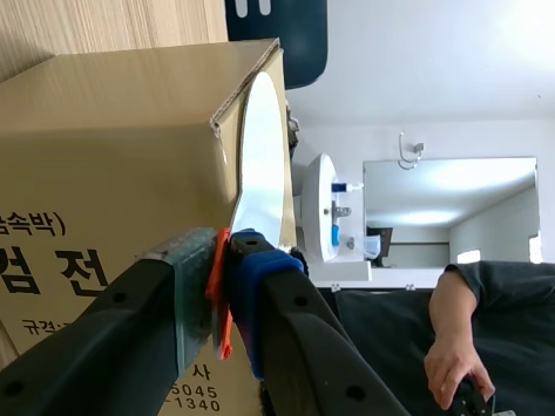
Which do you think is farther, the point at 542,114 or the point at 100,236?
the point at 542,114

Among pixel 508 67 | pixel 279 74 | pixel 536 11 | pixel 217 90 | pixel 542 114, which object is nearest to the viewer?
pixel 217 90

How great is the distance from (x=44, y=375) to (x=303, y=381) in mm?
38

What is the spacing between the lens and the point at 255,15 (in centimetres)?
107.4

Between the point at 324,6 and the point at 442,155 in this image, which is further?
the point at 442,155

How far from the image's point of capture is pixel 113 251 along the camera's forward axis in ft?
0.480

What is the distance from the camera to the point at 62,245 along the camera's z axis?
150 millimetres

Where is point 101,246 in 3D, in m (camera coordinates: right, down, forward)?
(-0.057, 0.013, 0.147)

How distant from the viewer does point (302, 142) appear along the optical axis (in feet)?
8.375

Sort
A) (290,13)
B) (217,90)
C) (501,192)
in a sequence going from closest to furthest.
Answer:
(217,90) → (290,13) → (501,192)

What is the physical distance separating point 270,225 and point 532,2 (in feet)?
5.857

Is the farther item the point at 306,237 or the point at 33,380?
the point at 306,237

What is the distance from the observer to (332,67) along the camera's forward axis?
6.628 ft

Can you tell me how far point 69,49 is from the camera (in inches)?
9.22

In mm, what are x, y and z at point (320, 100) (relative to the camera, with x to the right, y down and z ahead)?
(212, -528, 2299)

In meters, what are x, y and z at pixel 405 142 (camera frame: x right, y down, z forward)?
(0.670, -0.342, 2.450)

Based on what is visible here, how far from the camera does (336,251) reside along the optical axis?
7.722ft

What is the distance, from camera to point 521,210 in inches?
94.10

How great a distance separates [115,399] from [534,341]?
894mm

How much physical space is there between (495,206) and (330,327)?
2794 millimetres

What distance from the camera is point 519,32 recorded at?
172.5cm

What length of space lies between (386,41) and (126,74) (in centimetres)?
181.4

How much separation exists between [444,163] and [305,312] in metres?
2.467
